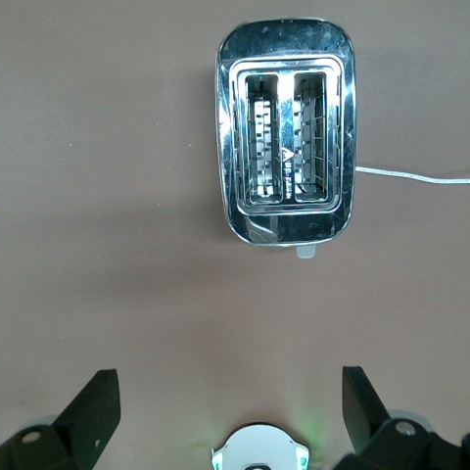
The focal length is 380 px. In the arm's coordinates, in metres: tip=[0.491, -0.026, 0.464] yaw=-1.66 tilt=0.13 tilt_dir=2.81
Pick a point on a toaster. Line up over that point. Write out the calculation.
Toaster: at (287, 127)
Where the gripper would land: (251, 229)
Error right in the picture ≈ 0.040 m
Error up in the picture ≈ 0.114 m
Picture right, in the arm's axes = (cos(yaw), sin(yaw)) = (cos(-1.66), sin(-1.66)) = (-0.089, -0.996)
Picture up, in the arm's axes = (-sin(yaw), cos(yaw)) = (0.996, -0.089)
Move = error right × picture right + error up × picture up = 0.040 × (-0.089, -0.996) + 0.114 × (0.996, -0.089) = (0.110, -0.050) m
Goal = tip + move = (0.491, -0.026) + (0.110, -0.050) = (0.601, -0.076) m
Length of the move = √(0.110² + (-0.050)²) = 0.121 m
Lined up to begin with (within 0.02 m)? 0.121 ≥ 0.02, so no
